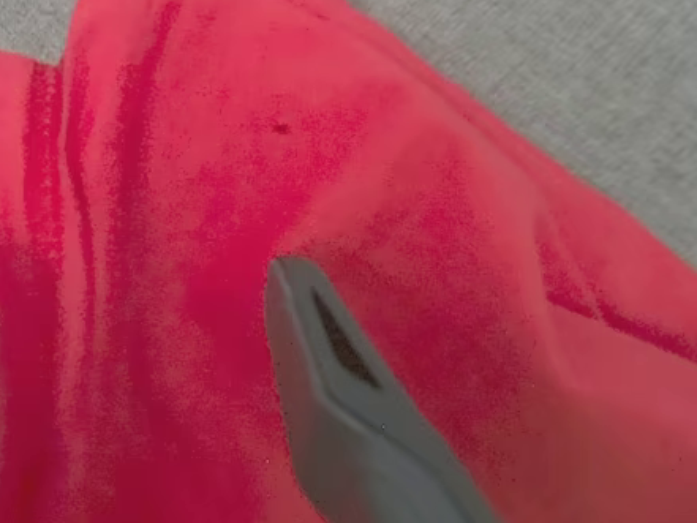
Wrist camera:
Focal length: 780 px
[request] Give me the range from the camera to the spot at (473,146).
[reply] 157 mm.
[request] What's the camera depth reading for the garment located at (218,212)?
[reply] 160 mm.
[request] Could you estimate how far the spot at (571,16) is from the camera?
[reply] 183 mm.
